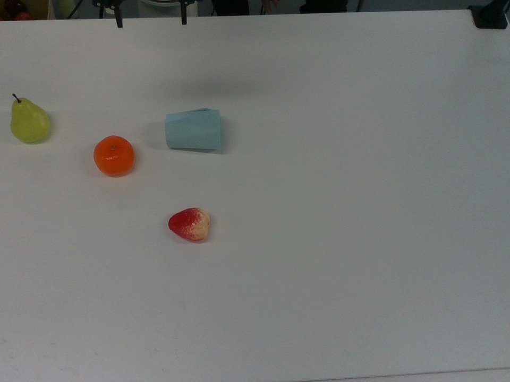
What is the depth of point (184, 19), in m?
0.682
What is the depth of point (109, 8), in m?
0.652
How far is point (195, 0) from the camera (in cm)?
65.1
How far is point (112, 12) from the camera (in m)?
0.666
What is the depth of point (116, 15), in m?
0.667
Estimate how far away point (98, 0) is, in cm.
63.9
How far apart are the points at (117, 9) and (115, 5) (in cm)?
1.5
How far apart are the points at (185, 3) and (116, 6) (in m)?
0.094
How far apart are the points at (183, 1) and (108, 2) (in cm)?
10.1
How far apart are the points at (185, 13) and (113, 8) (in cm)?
10.1
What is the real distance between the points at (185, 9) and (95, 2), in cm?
12.4
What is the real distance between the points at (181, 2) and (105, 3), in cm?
10.4
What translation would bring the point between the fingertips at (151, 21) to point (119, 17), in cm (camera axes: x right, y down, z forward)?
-4.3, 0.0, -1.6
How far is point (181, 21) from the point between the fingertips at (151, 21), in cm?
4.7
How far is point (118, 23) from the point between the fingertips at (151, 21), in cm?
4.8
